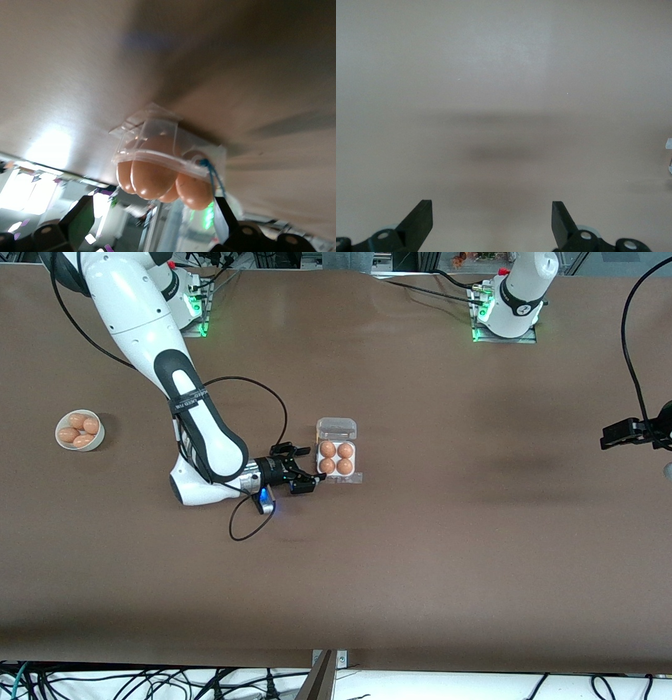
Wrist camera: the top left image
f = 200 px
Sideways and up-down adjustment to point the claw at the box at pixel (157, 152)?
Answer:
0.001 m right / 0.038 m up.
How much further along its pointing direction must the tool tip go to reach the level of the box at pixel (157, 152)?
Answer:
Approximately 0.006 m.
